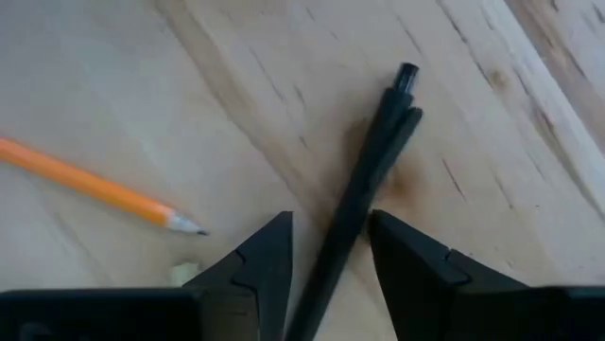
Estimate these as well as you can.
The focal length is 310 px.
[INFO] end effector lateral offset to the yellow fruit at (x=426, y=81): Not in the image
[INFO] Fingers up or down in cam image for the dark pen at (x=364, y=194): Up
